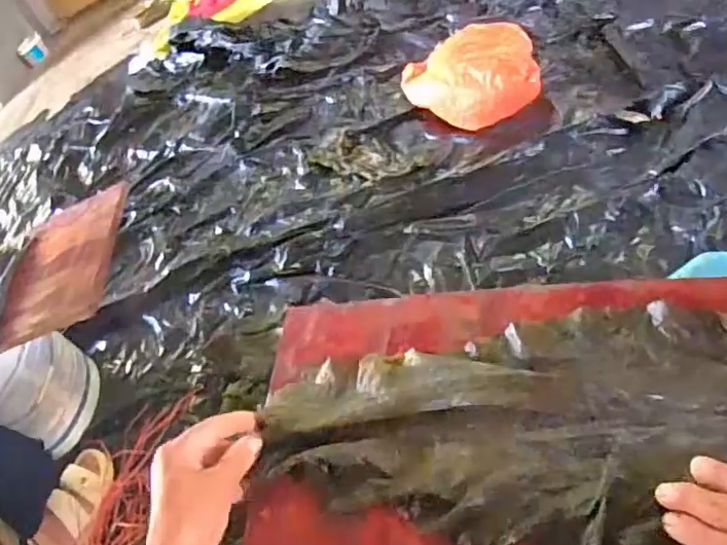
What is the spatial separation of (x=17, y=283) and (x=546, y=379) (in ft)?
2.837

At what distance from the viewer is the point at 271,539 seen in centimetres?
42.1

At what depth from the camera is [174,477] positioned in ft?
1.346

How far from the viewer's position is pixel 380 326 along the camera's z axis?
49.6 cm

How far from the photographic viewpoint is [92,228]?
0.923 m

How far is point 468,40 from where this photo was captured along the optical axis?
122.9 centimetres

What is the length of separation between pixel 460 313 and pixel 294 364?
0.459 ft

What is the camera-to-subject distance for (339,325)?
51.1 centimetres

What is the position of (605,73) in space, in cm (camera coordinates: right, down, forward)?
(48.0, -43.6, 121.7)

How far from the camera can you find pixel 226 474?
0.438m

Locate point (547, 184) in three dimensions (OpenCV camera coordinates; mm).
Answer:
(326, -167, 1114)

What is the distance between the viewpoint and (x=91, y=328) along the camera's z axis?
133.3 cm

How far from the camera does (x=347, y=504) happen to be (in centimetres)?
41.5

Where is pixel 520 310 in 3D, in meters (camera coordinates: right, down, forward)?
(0.117, 0.028, 0.463)
